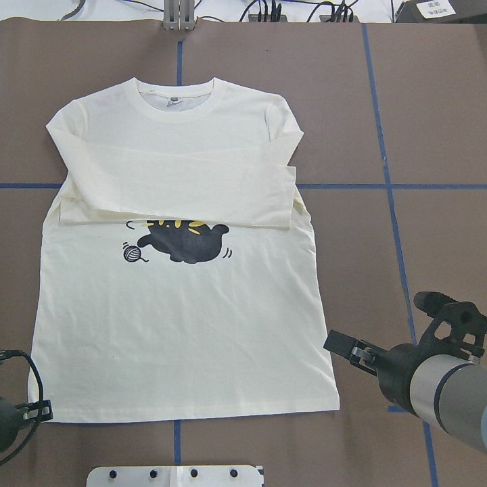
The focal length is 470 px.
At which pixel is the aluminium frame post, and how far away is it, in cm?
(179, 15), 99.1 cm
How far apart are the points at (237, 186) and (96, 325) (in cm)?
36.2
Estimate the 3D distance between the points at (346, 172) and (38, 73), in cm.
66.0
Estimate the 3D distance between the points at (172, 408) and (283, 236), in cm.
35.6
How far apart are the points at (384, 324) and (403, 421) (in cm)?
15.7
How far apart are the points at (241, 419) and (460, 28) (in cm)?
95.1
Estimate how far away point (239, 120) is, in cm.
94.5
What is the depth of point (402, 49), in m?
1.022
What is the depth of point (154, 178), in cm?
89.6
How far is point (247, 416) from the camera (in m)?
0.753
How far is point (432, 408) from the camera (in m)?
0.461
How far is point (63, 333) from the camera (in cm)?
79.6
